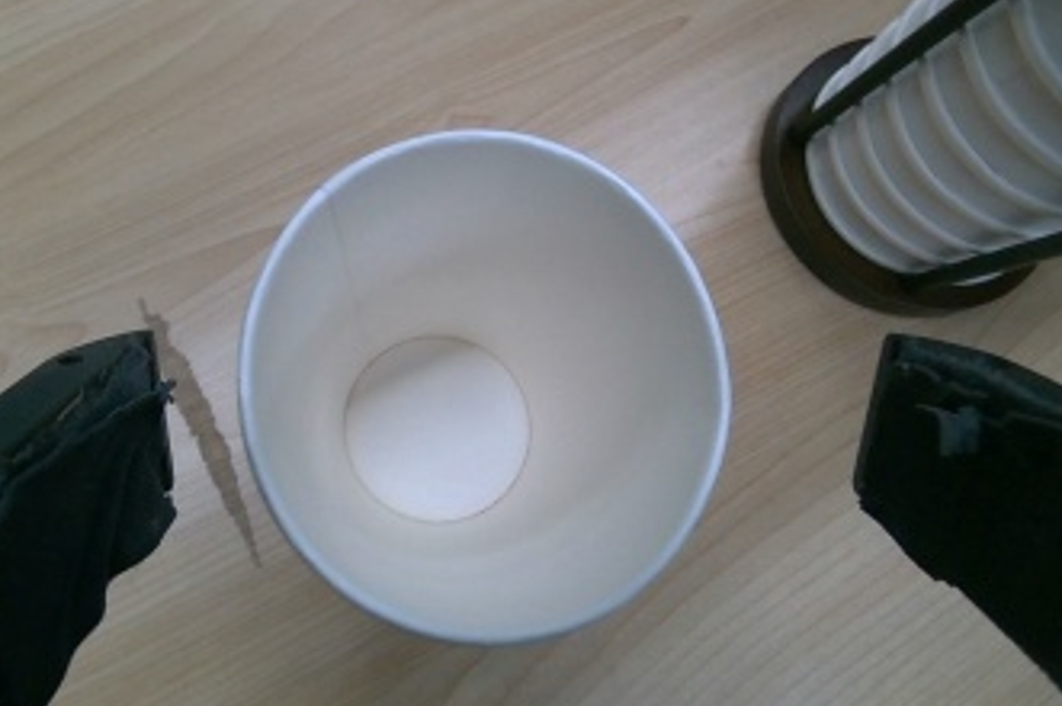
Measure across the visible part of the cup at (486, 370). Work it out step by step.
Actual size ~ 8.9 cm
Edges: (486, 133), (486, 643)
Size in the image = 643 - 133 = 510 px
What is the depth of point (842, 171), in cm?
22.9
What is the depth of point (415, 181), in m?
0.139
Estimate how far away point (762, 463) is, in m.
0.232
